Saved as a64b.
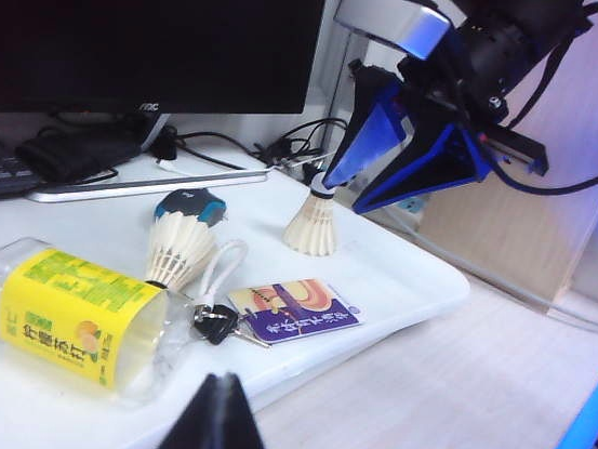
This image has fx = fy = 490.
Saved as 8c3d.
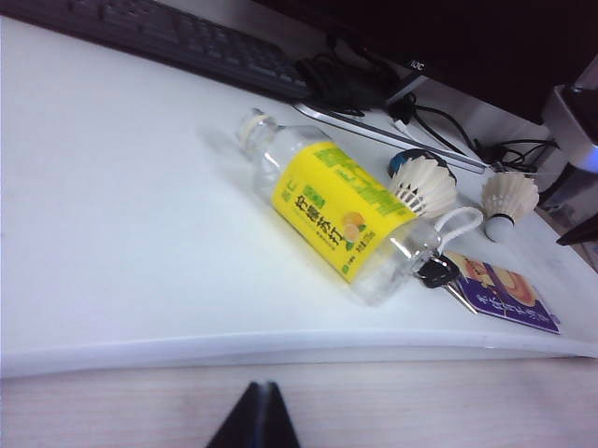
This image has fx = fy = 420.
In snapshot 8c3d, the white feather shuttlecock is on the right.
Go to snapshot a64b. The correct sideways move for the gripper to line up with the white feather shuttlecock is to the left.
